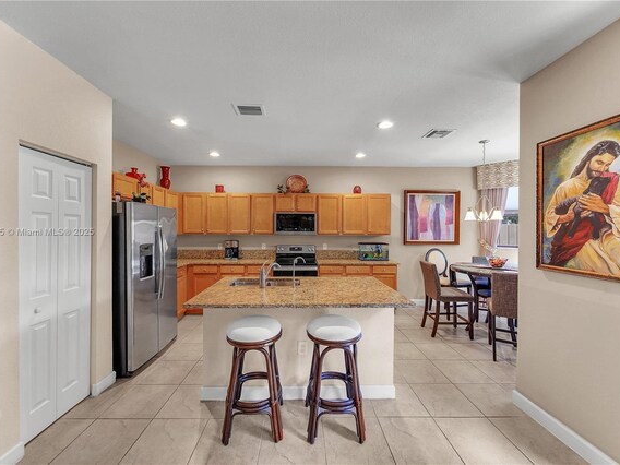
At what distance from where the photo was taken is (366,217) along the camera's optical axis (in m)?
5.26

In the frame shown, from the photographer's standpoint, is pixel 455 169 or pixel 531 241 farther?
pixel 455 169

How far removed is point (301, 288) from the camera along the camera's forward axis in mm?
2587

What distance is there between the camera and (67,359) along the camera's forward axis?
2.19 m

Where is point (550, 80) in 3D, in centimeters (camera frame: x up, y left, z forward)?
(108, -170, 212)

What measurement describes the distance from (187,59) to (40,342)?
220 centimetres

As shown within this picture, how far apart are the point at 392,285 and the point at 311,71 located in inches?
150

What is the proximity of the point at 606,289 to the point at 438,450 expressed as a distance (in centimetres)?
141

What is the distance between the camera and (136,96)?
100 inches

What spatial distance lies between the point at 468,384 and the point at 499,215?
2.51 meters

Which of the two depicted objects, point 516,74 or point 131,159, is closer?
point 516,74

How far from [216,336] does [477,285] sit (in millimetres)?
3513

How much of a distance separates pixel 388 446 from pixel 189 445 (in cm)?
131

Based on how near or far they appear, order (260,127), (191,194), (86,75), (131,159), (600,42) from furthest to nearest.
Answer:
(191,194)
(131,159)
(260,127)
(86,75)
(600,42)

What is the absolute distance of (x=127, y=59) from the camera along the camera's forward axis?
6.57 feet

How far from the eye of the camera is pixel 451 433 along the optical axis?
208cm

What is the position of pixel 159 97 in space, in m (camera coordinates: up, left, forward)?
(1.19, 1.33, 2.56)

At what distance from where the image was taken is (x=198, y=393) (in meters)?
2.53

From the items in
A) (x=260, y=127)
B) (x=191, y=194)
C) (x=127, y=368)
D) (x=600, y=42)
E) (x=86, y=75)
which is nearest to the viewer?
(x=600, y=42)

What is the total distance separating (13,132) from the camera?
5.66 feet

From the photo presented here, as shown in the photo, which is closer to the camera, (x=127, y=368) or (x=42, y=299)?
(x=42, y=299)

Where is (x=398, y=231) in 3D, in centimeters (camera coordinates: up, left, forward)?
(1, -168, 558)

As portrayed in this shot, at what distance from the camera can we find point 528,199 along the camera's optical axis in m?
2.31
